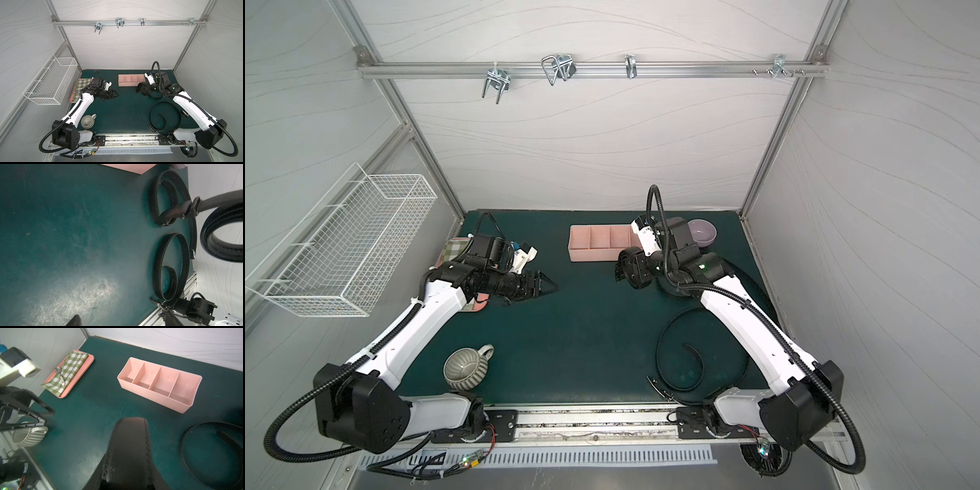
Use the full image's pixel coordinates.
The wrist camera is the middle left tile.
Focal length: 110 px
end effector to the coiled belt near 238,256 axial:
123 millimeters
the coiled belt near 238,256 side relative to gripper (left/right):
right
